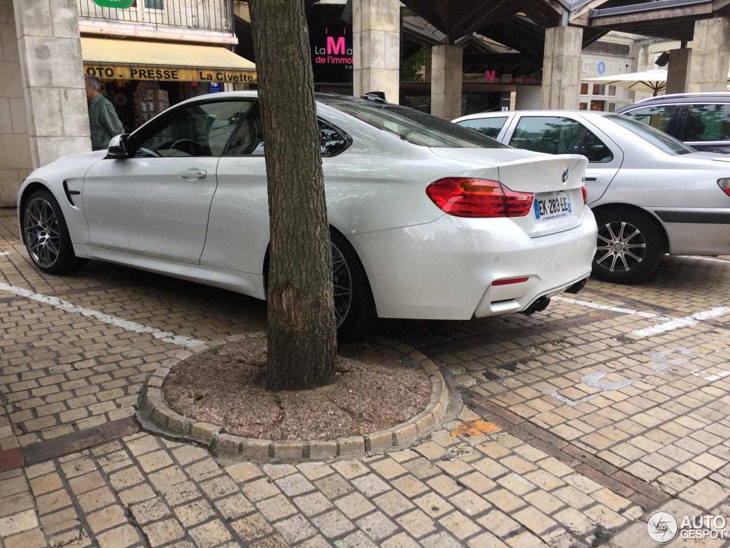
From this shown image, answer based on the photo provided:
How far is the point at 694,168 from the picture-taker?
586 cm

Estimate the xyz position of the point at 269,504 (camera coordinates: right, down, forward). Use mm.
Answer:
(-388, 934, 2658)

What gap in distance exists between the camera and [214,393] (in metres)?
3.50

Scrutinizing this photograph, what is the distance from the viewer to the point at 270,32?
3.15 meters

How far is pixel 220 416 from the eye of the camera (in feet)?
10.6

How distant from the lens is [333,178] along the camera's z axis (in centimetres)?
411

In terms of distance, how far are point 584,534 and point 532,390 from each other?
1354mm

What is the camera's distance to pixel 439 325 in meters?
5.02

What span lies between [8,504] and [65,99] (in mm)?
7803

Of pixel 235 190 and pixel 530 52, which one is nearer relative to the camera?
pixel 235 190

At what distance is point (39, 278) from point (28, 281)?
118 millimetres

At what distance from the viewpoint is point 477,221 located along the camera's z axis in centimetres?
368

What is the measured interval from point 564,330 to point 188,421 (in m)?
2.98

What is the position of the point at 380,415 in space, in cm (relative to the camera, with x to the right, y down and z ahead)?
(8, 71, 329)

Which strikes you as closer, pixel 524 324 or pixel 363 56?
pixel 524 324

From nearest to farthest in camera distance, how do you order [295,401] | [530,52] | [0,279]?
[295,401] → [0,279] → [530,52]

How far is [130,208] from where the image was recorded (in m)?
5.24

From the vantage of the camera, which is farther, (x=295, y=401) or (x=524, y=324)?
(x=524, y=324)

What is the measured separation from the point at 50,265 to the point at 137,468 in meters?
3.92

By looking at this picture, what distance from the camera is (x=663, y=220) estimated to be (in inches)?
235

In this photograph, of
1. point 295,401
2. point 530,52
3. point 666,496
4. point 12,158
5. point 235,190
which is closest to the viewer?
point 666,496

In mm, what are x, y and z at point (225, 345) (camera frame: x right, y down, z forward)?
(-906, 465, 4254)

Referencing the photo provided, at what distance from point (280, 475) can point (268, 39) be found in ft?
6.67
